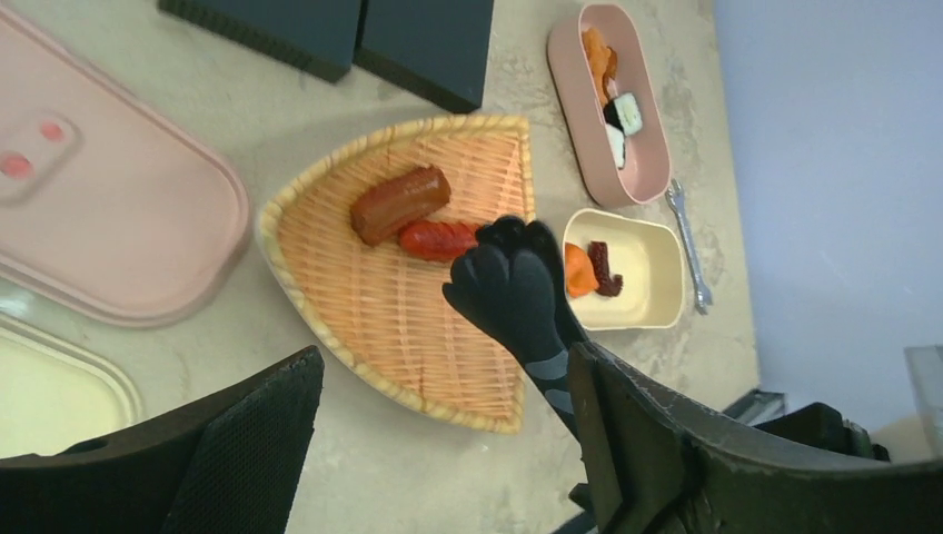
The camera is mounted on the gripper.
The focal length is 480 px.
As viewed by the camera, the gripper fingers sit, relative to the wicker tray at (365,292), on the right.
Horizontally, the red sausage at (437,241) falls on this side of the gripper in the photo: left
